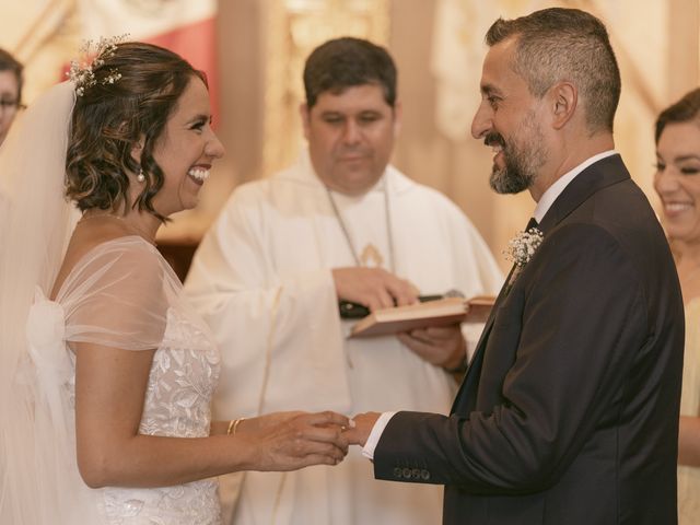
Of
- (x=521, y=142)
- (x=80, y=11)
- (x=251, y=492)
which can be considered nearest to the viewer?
(x=521, y=142)

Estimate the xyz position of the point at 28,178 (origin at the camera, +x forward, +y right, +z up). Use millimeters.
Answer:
(3154, -924, 241)

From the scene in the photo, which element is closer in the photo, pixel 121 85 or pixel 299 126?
pixel 121 85

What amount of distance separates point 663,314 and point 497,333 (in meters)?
0.41

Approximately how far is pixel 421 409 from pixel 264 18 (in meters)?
3.63

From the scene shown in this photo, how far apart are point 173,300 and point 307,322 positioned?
4.14 feet

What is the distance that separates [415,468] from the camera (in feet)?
8.93

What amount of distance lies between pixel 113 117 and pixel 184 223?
402cm

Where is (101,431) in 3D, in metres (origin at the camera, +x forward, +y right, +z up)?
(2.77, -0.63, -0.43)

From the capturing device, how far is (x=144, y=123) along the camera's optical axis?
3.06 m

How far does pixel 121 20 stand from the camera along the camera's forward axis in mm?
6871

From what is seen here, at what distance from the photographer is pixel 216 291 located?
4504mm

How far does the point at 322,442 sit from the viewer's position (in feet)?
10.1

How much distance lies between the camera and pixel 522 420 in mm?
2541

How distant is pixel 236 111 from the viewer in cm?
725

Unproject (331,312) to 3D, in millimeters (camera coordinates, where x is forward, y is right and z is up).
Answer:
(4285, -71, -195)

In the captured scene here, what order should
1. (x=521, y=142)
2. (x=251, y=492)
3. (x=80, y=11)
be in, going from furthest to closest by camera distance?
1. (x=80, y=11)
2. (x=251, y=492)
3. (x=521, y=142)

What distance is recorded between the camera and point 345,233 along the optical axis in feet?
15.5

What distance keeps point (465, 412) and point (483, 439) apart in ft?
1.08

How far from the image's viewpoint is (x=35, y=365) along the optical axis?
2938 mm

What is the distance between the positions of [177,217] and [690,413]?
408cm

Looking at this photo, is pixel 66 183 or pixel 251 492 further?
pixel 251 492

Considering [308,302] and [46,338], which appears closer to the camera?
[46,338]
